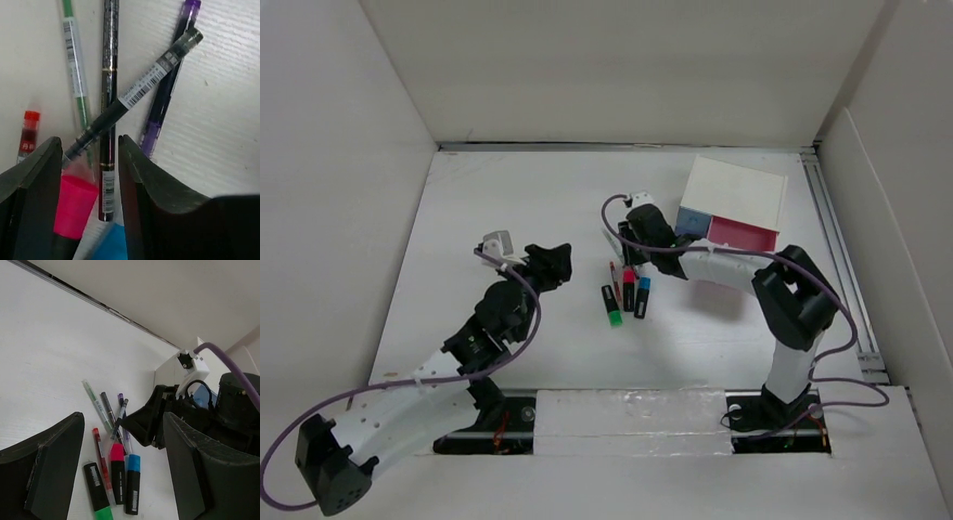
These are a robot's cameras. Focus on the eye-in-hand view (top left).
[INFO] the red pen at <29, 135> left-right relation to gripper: left
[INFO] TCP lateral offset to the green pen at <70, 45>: 0.5 inches to the left
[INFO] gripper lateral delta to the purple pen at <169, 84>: 1.8 inches to the right
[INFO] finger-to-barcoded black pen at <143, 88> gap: 1.9 inches
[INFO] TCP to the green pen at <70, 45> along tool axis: 2.7 inches
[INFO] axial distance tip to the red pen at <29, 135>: 1.1 inches
